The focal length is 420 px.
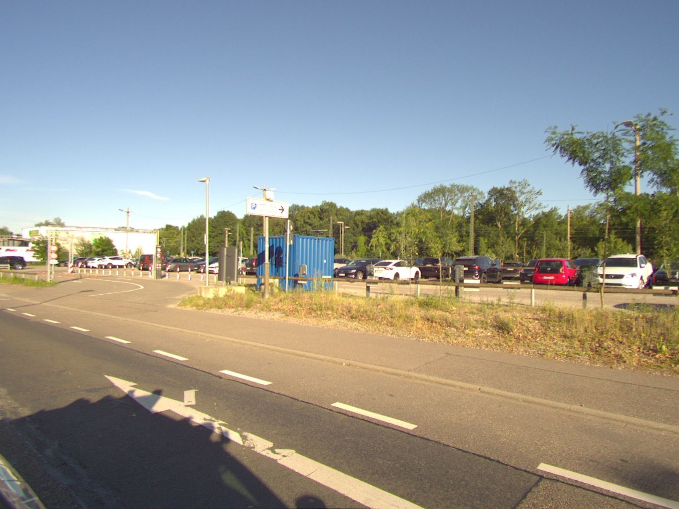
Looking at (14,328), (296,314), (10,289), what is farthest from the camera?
(10,289)

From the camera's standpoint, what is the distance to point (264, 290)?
655 inches

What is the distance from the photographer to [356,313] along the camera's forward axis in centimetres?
1027

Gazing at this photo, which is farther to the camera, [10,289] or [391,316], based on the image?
[10,289]

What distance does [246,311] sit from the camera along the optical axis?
11.8 meters

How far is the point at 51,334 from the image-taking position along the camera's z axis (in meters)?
8.22

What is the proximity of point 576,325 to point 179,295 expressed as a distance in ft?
49.7

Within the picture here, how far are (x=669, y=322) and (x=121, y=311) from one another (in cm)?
1336

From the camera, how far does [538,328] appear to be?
25.8 feet

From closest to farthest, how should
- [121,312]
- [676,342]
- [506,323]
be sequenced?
[676,342] < [506,323] < [121,312]

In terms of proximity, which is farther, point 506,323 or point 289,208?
point 289,208

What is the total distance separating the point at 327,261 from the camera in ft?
57.9

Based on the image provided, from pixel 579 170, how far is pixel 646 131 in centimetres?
131

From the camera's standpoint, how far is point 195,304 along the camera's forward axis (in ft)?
45.9

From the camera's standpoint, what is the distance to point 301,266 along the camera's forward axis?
1644cm

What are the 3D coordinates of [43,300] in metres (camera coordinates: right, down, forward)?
(-11.92, 1.80, 16.80)

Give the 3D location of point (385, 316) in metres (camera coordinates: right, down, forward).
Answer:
(1.05, 1.41, 9.87)

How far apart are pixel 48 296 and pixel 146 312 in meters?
9.24

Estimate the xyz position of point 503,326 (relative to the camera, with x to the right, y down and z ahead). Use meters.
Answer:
(3.11, 1.32, 8.10)

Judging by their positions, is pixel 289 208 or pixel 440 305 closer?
pixel 440 305

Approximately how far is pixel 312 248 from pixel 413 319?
8.33 meters

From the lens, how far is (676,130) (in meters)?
8.08

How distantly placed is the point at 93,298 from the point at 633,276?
22.7 m
